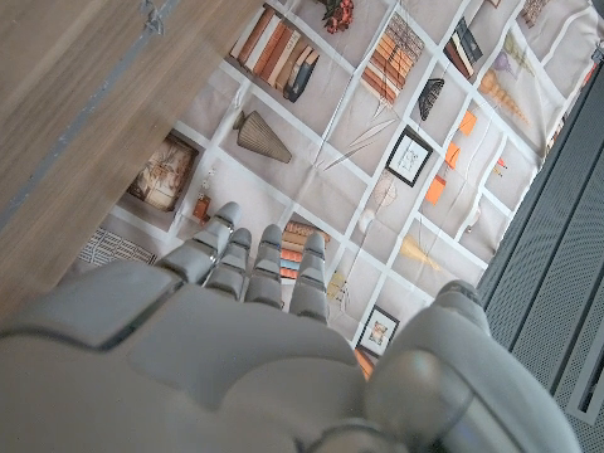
> Okay, the spot at pixel [208, 83] versus the spot at pixel [529, 248]: which one's closer to the camera?
The spot at pixel [208, 83].
> Roughly how far is the spot at pixel [288, 271] from the spot at pixel [388, 285] in the actual scene in m?
About 0.271 m.
> Is it more than 2 m from the camera to the spot at pixel [583, 300]?
Nope.
> What's the camera depth reading for the spot at pixel [463, 82] in m?
About 0.750 m.
> Straight-line distance, the spot at pixel [463, 82] to the spot at pixel [529, 248] in m?
About 1.154 m.
> Quick one: depth of the spot at pixel [554, 62] in m?
About 0.839 m.
> Report the depth value at the spot at pixel [388, 285]. Measure in m.
About 0.720 m.
> Checking: how far is the spot at pixel [288, 271] from my camera right now in m?
About 0.639 m.
